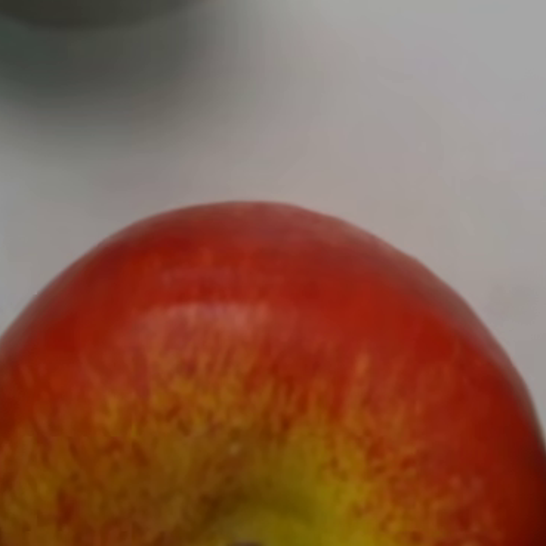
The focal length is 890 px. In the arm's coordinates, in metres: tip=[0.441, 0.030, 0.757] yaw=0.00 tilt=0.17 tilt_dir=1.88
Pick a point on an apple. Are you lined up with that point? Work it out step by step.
Apple: at (241, 386)
Spot straight below the gripper: (257, 458)
Gap right in the picture ≈ -0.002 m
Gap up in the picture ≈ 0.020 m
Picture right, in the arm's axes = (cos(yaw), sin(yaw)) = (cos(0.00), sin(0.00)) = (1.000, 0.000)
Picture up, in the arm's axes = (-sin(yaw), cos(yaw)) = (0.000, 1.000)
Move = gap right × picture right + gap up × picture up = -0.002 × (1.000, 0.000) + 0.020 × (0.000, 1.000) = (-0.002, 0.020) m
Goal = tip + move = (0.441, 0.030) + (-0.002, 0.020) = (0.439, 0.050) m
Distance to move = √((-0.002)² + 0.020²) = 0.02010 m
Lined up (within 0.02 m)? 0.02010 ≥ 0.02, so no
